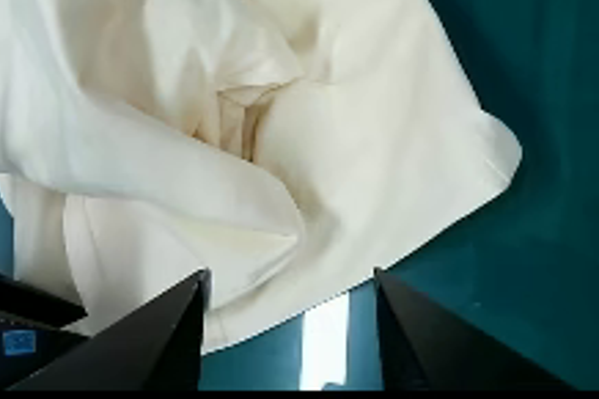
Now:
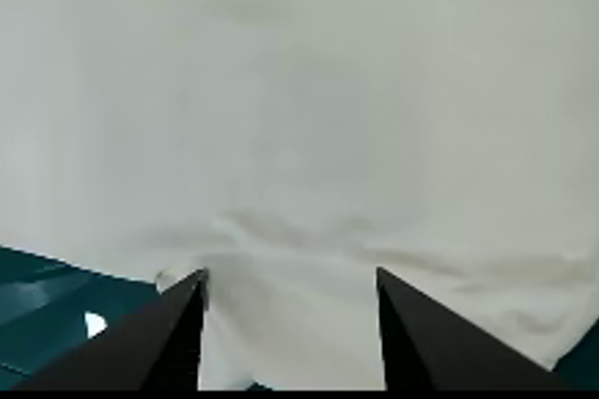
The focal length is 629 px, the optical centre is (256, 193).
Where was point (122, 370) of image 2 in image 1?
on the gripper
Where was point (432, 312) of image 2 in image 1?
on the gripper
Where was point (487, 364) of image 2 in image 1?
on the gripper
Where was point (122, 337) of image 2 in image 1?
on the gripper
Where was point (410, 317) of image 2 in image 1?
on the gripper
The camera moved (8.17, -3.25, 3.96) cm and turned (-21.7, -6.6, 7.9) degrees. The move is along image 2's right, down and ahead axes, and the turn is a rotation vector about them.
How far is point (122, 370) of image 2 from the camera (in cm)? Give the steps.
Match in image 1: it moves with the camera, so can't triangulate
Depth: about 11.1 cm
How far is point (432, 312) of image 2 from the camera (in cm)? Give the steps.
Match in image 1: it moves with the camera, so can't triangulate
Depth: about 13.4 cm
